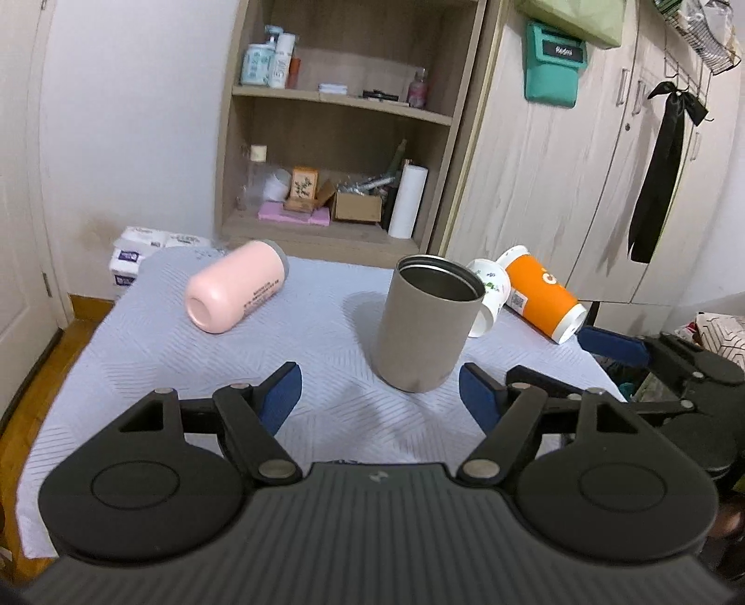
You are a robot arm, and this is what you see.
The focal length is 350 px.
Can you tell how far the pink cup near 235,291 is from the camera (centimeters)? I'd say 29.5cm.
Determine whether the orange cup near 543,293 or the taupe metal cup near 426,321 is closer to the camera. Should be the taupe metal cup.
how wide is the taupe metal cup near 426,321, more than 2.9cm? Yep
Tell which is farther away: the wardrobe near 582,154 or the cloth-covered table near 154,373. The wardrobe is the more distant one.
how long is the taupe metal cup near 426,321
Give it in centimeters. 12.0cm, roughly.
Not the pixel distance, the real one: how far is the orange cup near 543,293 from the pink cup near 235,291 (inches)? Best guess: 14.4in.
